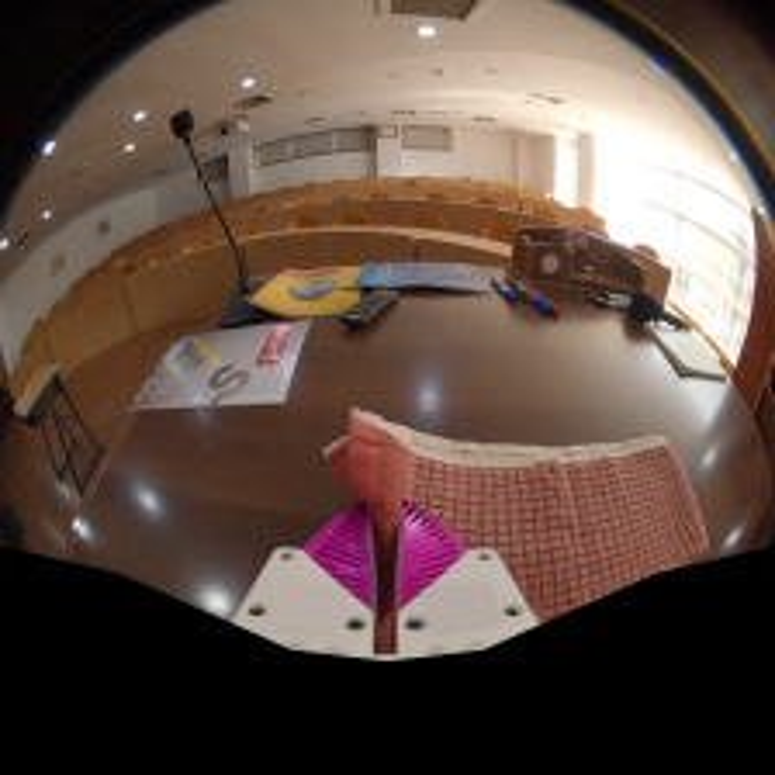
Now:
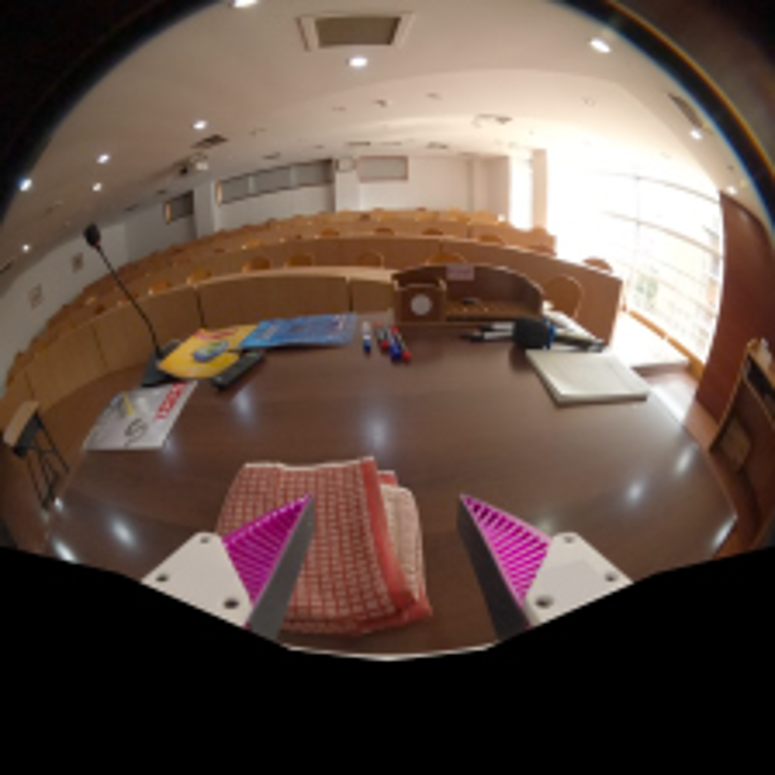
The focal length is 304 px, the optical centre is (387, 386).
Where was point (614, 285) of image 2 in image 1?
[665, 274]
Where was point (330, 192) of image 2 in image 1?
[371, 158]
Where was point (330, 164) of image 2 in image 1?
[371, 131]
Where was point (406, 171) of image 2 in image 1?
[450, 142]
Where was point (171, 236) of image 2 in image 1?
[204, 199]
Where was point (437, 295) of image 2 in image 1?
[565, 257]
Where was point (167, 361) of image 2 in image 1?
[259, 297]
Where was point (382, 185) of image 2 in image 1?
[426, 153]
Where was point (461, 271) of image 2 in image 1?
[575, 237]
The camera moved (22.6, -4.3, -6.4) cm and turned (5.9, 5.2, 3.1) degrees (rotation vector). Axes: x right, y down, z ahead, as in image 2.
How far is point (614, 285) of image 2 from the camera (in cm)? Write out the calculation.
In image 1: (665, 274)
Lens distortion: too large to triangulate
Depth ~ 188.0 cm
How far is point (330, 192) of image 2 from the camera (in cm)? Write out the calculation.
In image 1: (371, 158)
Lens distortion: too large to triangulate
Depth ~ 586.2 cm
